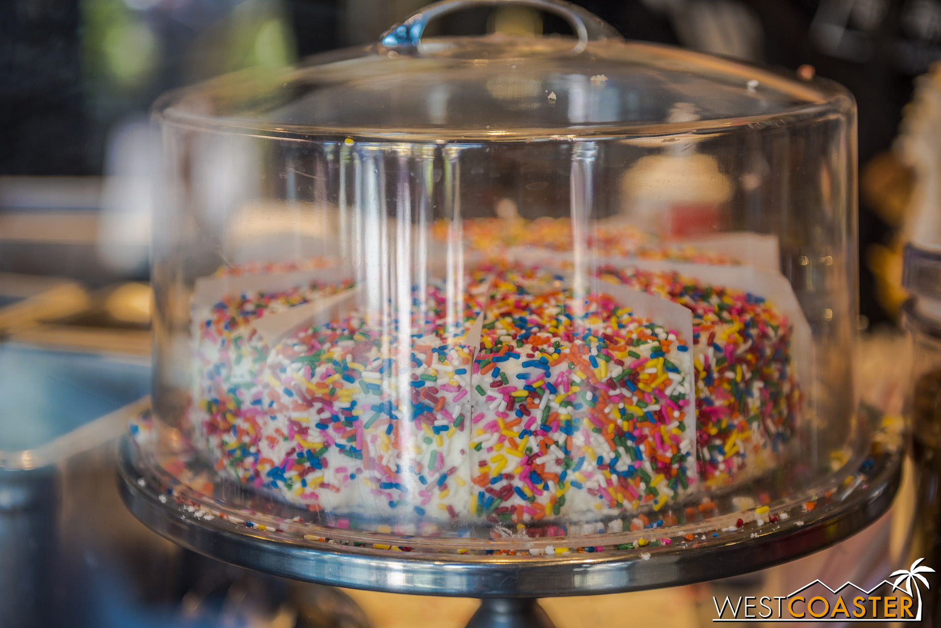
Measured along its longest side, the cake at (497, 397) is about 9 inches.
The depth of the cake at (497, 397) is 19 inches.
